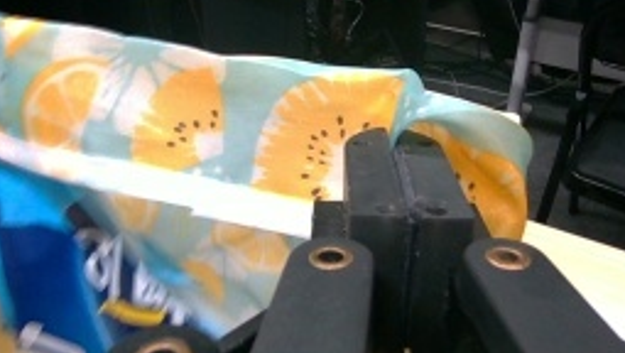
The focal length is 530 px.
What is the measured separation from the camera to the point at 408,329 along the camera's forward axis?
83 millimetres

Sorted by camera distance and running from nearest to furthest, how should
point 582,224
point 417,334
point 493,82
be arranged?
point 417,334 < point 582,224 < point 493,82

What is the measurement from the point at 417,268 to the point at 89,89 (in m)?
0.13

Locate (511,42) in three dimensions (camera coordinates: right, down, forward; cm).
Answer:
(75.9, -51.0, 196.2)

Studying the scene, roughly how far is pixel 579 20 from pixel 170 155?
162.6 centimetres

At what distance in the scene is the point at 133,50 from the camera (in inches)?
6.60

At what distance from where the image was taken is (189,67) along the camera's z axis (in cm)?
16.3

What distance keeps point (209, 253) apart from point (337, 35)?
1.97 meters

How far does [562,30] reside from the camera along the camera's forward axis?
1.50 meters

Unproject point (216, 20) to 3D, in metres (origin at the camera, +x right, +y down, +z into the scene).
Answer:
(-0.298, -0.491, 1.664)

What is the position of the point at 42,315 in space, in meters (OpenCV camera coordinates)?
(-0.100, 0.051, 0.207)

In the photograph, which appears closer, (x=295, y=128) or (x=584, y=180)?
(x=295, y=128)

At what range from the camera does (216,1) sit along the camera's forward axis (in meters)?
1.63

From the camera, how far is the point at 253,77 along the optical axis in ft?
0.50

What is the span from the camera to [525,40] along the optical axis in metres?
1.55

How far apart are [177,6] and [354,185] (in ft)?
5.47

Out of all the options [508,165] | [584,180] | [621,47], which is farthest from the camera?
[584,180]

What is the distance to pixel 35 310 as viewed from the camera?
8.19 inches

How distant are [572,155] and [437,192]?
3.233 ft

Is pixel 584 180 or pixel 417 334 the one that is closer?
pixel 417 334

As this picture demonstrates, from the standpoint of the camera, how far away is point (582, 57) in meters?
0.85

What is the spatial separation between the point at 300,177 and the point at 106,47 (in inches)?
3.02
